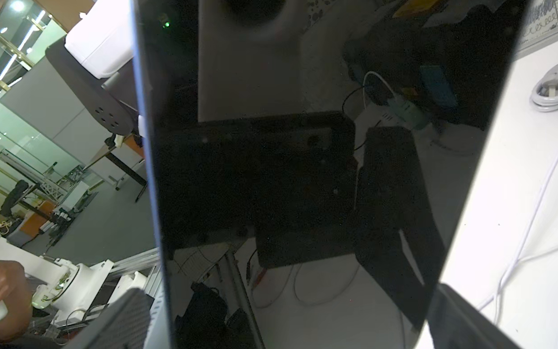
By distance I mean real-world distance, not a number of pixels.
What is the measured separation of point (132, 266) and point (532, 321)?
0.864 m

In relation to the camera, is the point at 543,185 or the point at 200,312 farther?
the point at 543,185

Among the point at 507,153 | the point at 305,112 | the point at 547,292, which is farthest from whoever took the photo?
the point at 507,153

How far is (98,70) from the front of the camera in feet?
1.107

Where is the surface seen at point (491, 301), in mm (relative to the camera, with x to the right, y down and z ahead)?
(216, 118, 319)

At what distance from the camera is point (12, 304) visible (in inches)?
29.70

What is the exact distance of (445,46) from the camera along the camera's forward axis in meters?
0.058

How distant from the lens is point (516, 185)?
363 mm

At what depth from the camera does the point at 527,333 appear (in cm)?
28.7

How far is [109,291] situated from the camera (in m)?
0.884

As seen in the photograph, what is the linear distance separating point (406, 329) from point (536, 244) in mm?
326

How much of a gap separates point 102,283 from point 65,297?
0.282 feet

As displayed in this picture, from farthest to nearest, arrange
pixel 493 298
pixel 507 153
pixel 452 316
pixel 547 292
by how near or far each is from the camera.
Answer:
pixel 507 153 > pixel 493 298 > pixel 547 292 > pixel 452 316

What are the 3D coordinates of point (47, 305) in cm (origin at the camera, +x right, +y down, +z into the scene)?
(-60.7, 31.2, 85.3)

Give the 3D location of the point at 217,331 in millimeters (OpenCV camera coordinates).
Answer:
(-16, 38, 85)

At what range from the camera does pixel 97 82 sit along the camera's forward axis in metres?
0.347

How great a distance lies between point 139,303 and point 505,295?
35.4cm

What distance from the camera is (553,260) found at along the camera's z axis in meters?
0.302

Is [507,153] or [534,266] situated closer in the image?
[534,266]

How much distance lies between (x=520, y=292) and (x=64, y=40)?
0.543m

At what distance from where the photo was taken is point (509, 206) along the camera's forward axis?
1.167 feet

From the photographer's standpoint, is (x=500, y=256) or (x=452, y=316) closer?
(x=452, y=316)

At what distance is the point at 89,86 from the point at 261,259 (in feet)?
1.192
